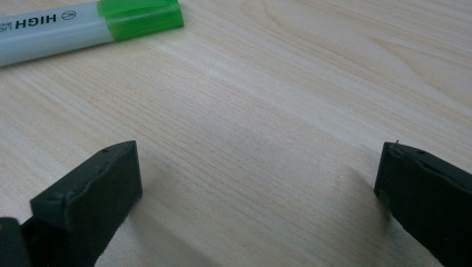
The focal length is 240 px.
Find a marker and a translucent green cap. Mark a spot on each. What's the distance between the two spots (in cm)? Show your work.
Marker: at (43, 33), depth ~ 12.1 cm
Translucent green cap: at (136, 18), depth ~ 12.8 cm
Difference in the image plane ~ 4.5 cm
Depth difference = 12.8 - 12.1 = 0.7 cm
Distance = sqrt(difference in the image plane**2 + depth difference**2) = sqrt(4.5**2 + 0.7**2) = 4.6 cm
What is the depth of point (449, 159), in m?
0.104
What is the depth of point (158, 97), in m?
0.119
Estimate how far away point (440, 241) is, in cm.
6.2
